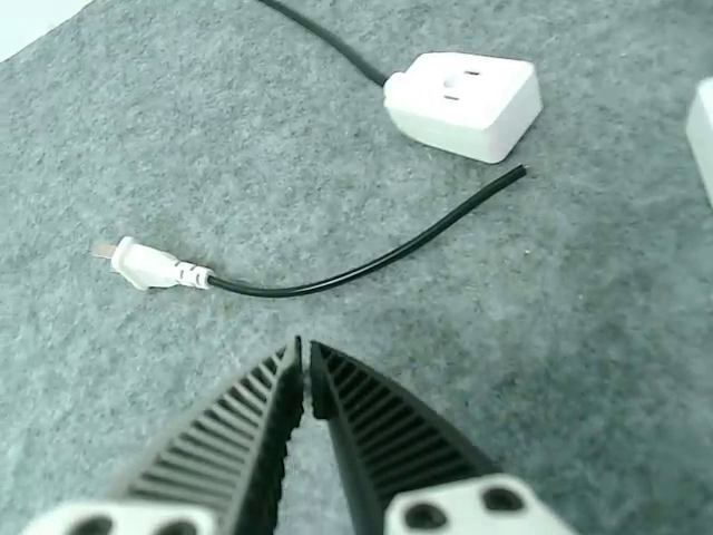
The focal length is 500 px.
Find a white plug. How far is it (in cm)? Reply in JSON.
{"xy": [466, 105], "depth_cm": 16.8}
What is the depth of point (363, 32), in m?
0.22
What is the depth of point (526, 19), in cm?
19.6
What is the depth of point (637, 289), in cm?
14.8
